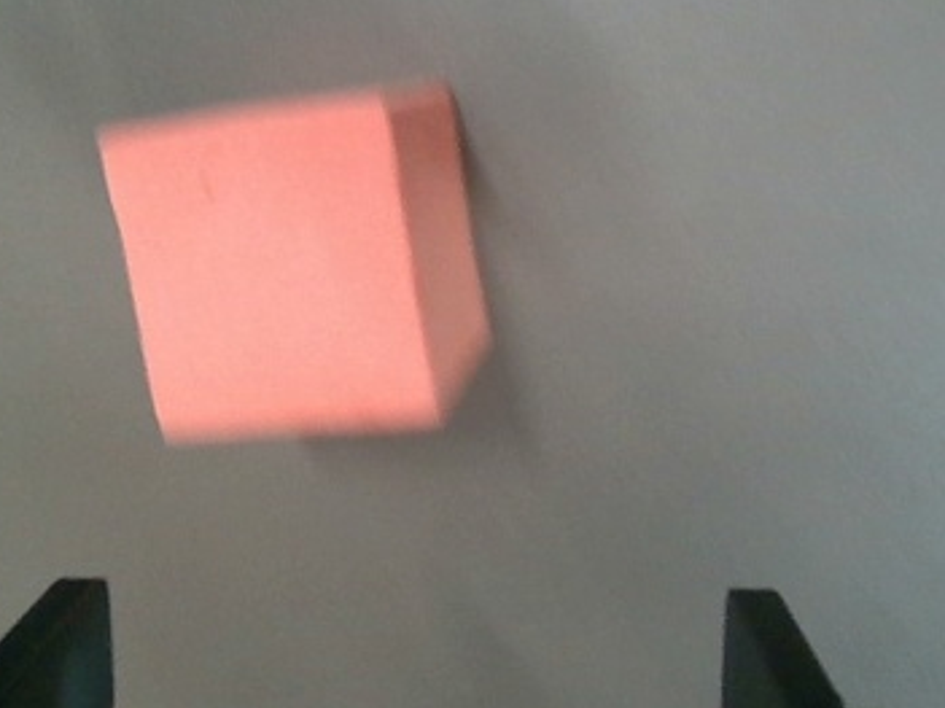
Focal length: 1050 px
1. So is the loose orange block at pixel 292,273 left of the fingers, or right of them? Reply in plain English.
To grasp the loose orange block at pixel 292,273, the jaws have to slide left.
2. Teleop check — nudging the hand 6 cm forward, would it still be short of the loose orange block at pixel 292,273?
No.
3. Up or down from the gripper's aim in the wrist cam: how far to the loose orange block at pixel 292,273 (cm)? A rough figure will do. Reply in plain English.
The up/down offset of the loose orange block at pixel 292,273 from the tool axis, in the tool frame, is 5 cm up.
